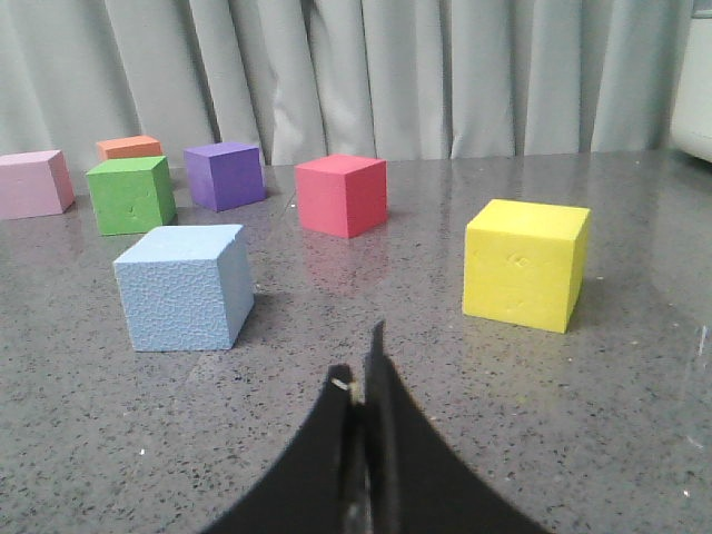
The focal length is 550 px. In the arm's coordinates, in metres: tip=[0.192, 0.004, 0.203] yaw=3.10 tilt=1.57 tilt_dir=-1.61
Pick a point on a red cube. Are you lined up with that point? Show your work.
Red cube: pixel (342, 197)
Spot straight below the gripper: below the picture
Offset right in the picture ~ -0.020 m
Offset up in the picture ~ 0.366 m
Picture right, in the arm's axes = (cos(yaw), sin(yaw)) = (cos(3.10), sin(3.10)) = (-0.999, 0.042)
Picture up, in the arm's axes = (-sin(yaw), cos(yaw)) = (-0.042, -0.999)
Move = offset right * picture right + offset up * picture up = -0.020 * (-0.999, 0.042) + 0.366 * (-0.042, -0.999) = (0.005, -0.366) m
Target = tip + move = (0.192, 0.004) + (0.005, -0.366) = (0.197, -0.362) m
Distance to move = sqrt(0.005**2 + (-0.366)**2) = 0.366 m
Lined up (within 0.02 m)? 0.366 >= 0.02, so no
